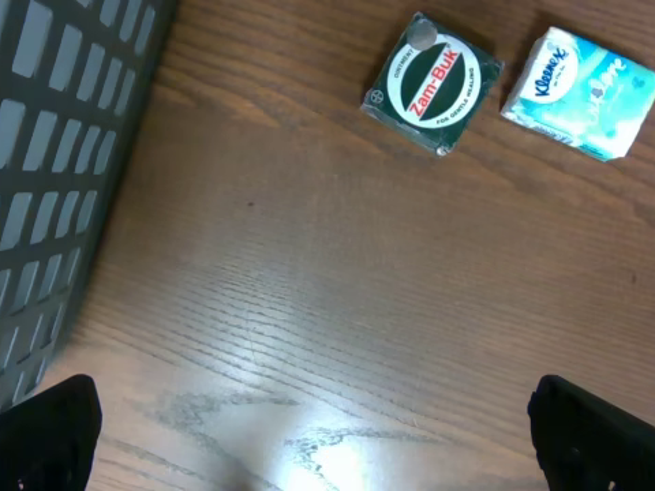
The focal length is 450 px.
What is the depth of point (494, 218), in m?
0.296
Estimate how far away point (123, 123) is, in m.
0.265
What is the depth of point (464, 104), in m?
0.264
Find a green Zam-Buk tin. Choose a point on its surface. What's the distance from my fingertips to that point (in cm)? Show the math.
Where the fingertips would meet: at (306, 403), depth ~ 9.5 cm
Green Zam-Buk tin: at (438, 75), depth ~ 26.3 cm
Ahead = object depth - fingertip depth = 26.3 - 9.5 = 16.8 cm
Right of the fingertips ~ 7.7 cm
Down from the fingertips ~ -13.6 cm
Distance = sqrt(ahead**2 + right**2 + down**2) = sqrt(16.8**2 + 7.7**2 + (-13.6)**2) = 22.9 cm
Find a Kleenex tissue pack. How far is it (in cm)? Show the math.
Position in the image: (584, 93)
Opposite edges: (525, 67), (640, 124)
Apparent span = sqrt((640 - 525)**2 + (124 - 67)**2) = 128 px
Real span ~ 7.5 cm
Distance from the camera = focal length * real span / apparent span = 450 * 7.5 / 128 = 26.4 cm
